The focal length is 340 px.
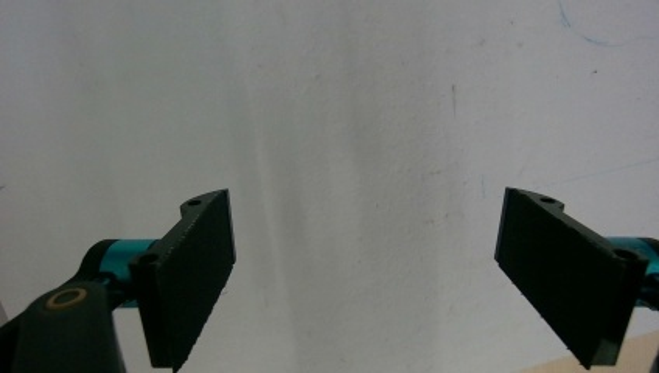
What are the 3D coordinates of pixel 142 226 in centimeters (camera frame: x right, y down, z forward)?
(-9.0, 1.9, 16.2)

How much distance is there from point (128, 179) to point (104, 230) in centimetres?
2.8

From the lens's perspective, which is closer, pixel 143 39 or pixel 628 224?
pixel 143 39

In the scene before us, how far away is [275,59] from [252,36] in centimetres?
1.4

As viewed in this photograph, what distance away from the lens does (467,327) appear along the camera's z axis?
8.02 inches

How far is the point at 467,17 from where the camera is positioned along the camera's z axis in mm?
169

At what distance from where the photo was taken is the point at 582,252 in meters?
0.072

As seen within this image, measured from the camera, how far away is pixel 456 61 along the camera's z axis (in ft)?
0.567

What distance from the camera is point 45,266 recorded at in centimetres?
15.8

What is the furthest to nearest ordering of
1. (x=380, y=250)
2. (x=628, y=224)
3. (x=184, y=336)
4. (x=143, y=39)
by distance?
(x=628, y=224)
(x=380, y=250)
(x=143, y=39)
(x=184, y=336)

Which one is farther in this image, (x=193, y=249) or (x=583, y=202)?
(x=583, y=202)

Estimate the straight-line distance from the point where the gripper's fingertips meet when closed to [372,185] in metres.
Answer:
0.067

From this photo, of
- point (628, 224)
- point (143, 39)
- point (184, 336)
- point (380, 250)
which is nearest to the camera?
point (184, 336)

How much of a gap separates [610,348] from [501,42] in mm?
156

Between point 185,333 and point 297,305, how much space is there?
0.117 meters

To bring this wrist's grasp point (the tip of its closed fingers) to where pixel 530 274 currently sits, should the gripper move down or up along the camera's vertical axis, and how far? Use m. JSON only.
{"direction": "down", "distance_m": 0.017}

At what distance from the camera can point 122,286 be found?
0.070 meters

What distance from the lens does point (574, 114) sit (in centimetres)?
19.0

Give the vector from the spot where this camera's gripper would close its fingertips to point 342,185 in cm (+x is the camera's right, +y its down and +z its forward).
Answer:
(-0.2, -0.7, 6.2)

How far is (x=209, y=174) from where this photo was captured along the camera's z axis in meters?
0.162

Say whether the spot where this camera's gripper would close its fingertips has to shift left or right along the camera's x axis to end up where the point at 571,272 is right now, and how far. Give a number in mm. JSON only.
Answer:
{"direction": "right", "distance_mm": 45}

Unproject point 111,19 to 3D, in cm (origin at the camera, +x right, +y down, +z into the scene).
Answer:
(-9.3, -7.2, 14.4)

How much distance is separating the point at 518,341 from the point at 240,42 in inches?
9.32

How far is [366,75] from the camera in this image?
166mm

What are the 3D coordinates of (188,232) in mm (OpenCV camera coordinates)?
(-31, 10, 75)

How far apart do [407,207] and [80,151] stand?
160 millimetres

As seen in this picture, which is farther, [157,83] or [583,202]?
[583,202]
